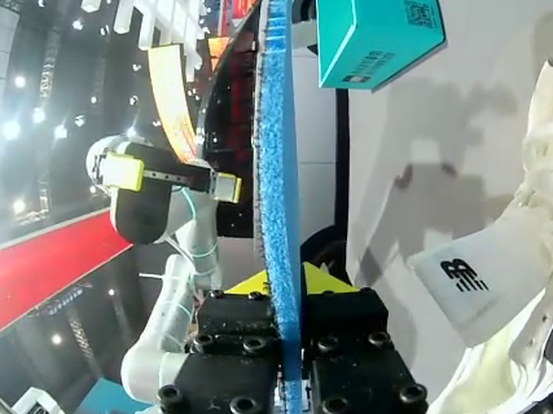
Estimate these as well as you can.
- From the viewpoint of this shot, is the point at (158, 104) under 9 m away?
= yes
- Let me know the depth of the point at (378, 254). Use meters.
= 0.65
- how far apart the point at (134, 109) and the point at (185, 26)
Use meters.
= 2.32
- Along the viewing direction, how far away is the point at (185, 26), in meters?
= 5.22
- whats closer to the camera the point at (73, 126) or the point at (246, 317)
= point at (246, 317)
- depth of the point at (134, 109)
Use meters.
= 5.32
